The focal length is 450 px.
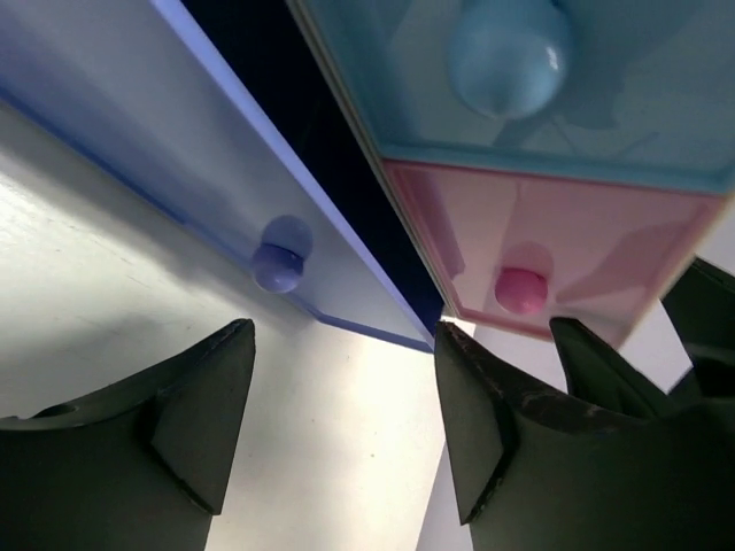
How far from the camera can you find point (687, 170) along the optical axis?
89 mm

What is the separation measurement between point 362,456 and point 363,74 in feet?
1.21

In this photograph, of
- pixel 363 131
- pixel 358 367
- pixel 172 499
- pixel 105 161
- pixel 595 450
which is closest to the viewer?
pixel 595 450

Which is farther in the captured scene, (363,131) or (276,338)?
(276,338)

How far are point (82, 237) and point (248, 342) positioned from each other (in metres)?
0.06

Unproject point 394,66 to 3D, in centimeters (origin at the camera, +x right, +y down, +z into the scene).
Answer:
(0.7, -4.2, 8.8)

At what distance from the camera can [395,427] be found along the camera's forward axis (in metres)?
0.48

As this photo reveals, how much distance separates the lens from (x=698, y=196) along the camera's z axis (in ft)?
0.31

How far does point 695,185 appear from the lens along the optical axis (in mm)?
91

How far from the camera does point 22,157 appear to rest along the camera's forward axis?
0.12 metres

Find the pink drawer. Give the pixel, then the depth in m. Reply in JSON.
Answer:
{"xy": [574, 241], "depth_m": 0.129}

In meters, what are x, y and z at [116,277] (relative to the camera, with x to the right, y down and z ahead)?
(-0.081, -0.001, 0.151)

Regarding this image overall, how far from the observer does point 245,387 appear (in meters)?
0.14

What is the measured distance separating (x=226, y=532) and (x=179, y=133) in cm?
21.5

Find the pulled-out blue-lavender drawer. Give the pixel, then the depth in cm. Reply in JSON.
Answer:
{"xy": [172, 149], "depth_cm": 11.0}

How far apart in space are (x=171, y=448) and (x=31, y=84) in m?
0.09

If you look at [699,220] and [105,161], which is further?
[105,161]

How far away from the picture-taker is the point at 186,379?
0.09 metres

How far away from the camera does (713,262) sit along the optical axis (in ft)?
2.33
